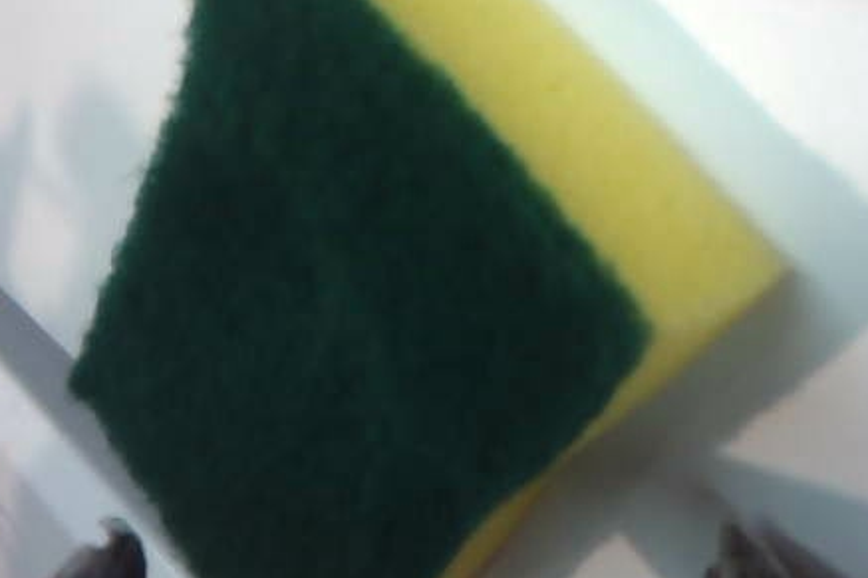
**Question:** Fingertips to the sponge at pixel x=372, y=308: how far, in millimeters? A rough figure will do.
**Answer:** 25 mm

